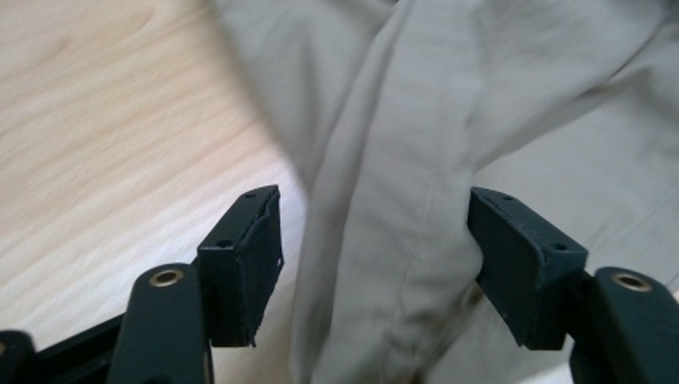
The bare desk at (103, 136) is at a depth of 6 inches.
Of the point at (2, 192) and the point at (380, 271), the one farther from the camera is the point at (2, 192).
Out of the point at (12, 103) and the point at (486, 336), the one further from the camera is the point at (12, 103).
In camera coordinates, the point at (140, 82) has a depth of 6 inches.
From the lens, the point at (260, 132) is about 6 inches away.
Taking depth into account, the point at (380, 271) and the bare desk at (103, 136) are 5 inches apart.
